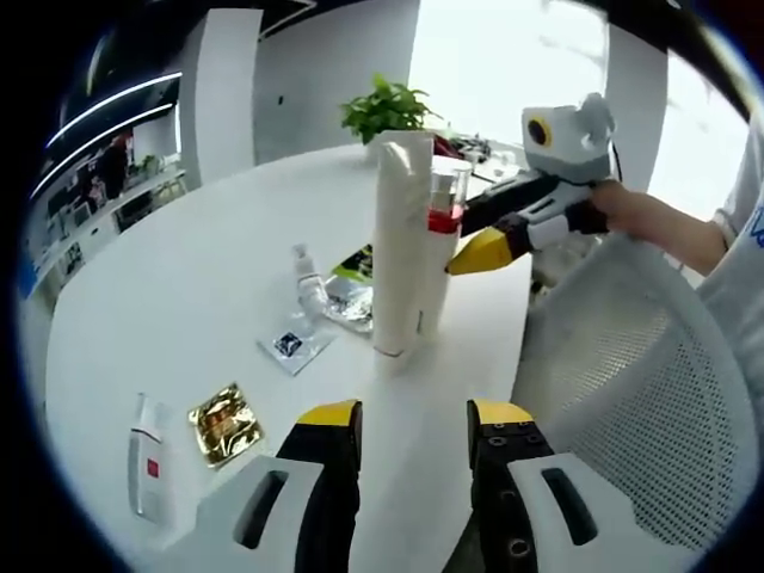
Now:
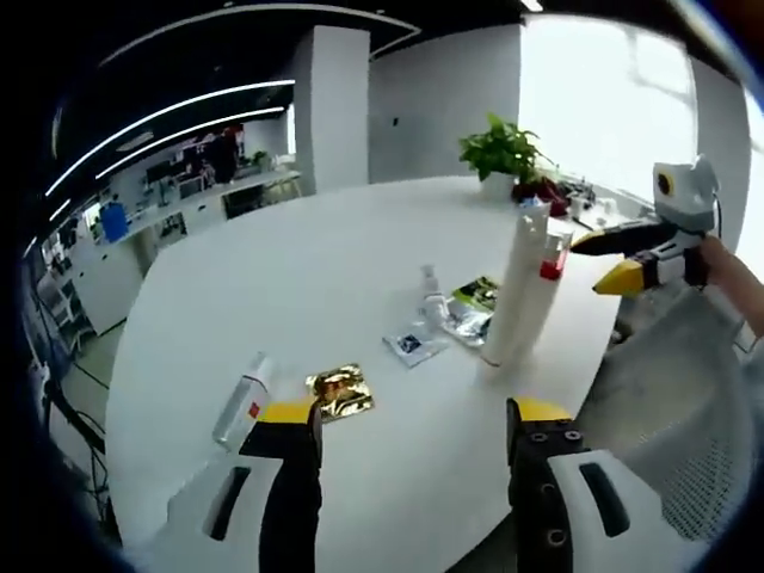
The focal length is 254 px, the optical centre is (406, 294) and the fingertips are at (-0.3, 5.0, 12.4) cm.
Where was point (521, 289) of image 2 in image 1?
[406, 251]
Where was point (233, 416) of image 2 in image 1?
[136, 480]
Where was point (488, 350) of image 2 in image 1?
[379, 338]
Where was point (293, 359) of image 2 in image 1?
[173, 394]
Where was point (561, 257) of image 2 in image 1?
[457, 204]
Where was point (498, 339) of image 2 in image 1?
[387, 324]
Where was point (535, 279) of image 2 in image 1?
[423, 235]
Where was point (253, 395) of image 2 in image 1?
[145, 451]
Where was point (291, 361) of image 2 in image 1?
[172, 396]
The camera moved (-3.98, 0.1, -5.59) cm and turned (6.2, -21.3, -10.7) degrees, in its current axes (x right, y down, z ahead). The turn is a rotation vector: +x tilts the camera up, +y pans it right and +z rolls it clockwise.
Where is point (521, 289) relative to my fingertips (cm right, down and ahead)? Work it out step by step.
Match in image 1: (406, 251)
Lens distortion: too large to triangulate
Depth ≈ 18.4 cm
Right of the camera ≈ 8.9 cm
Down from the camera ≈ -0.4 cm
From the fingertips = (right, down, depth) - fingertips = (8.9, -0.4, 18.4) - (-0.3, 5.0, 12.4) = (9.2, -5.4, 6.0) cm
Would the fingertips close on that exact spot? no
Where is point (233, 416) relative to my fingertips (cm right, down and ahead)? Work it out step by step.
Match in image 1: (136, 480)
Lens distortion: too large to triangulate
Depth ≈ 18.0 cm
Right of the camera ≈ -16.7 cm
Down from the camera ≈ 11.6 cm
From the fingertips = (right, down, depth) - fingertips = (-16.7, 11.6, 18.0) - (-0.3, 5.0, 12.4) = (-16.4, 6.6, 5.6) cm
Would the fingertips close on that exact spot? no
